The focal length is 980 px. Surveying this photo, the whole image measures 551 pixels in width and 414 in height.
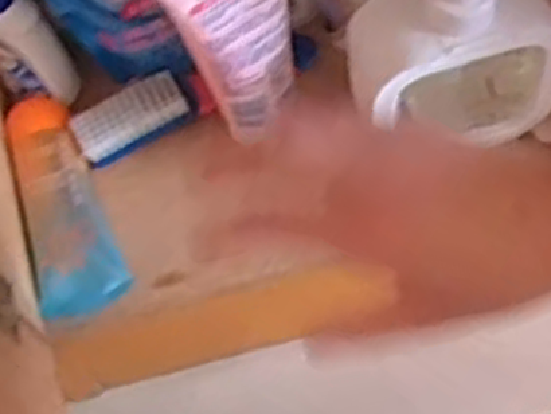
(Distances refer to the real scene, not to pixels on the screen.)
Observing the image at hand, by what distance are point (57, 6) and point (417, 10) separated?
0.20 meters

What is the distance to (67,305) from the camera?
1.884ft

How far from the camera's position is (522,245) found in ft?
1.21

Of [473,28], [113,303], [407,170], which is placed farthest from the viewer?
[113,303]

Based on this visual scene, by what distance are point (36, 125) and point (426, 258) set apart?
308 millimetres

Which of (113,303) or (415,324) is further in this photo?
(113,303)

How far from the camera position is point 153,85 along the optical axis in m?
0.60

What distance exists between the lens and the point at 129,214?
1.936 ft

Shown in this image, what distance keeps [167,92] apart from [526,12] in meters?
0.22

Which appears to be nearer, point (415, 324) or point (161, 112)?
point (415, 324)

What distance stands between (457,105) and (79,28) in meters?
0.22

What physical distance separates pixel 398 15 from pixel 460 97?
0.331 feet

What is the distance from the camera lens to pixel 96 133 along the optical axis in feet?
1.96

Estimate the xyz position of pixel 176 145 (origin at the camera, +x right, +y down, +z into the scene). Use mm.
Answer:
(-59, -37, 600)

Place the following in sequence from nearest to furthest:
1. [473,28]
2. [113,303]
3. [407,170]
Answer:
[407,170]
[473,28]
[113,303]

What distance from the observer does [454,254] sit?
1.221 ft

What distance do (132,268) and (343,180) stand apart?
237 millimetres

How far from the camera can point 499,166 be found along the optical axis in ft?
1.22

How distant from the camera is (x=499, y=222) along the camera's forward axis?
0.37 meters

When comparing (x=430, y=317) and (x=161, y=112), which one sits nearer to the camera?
(x=430, y=317)

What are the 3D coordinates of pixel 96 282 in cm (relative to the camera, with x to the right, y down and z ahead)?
(-10.3, 4.4, 57.8)

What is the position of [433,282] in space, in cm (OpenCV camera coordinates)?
(6.2, 3.0, 37.8)

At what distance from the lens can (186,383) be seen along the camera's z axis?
0.68 meters
